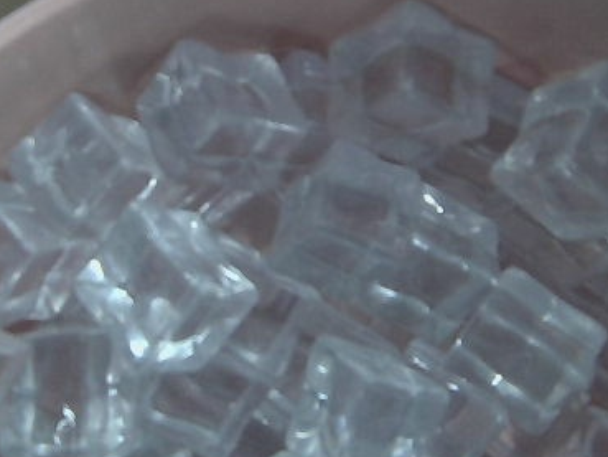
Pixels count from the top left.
excess range of the spot at pixel (455, 444) relative to the spot at pixel (119, 142) - 2.2 centimetres
excess range of the spot at pixel (336, 348) relative to the spot at pixel (589, 28) - 3.4 centimetres
the spot at pixel (565, 40) observed depth - 12.4 centimetres
the spot at pixel (589, 28) distance from the spot at pixel (534, 113) - 1.9 centimetres
measured depth of the spot at pixel (519, 136) - 14.1 centimetres
the spot at pixel (534, 113) depth value - 13.5 centimetres
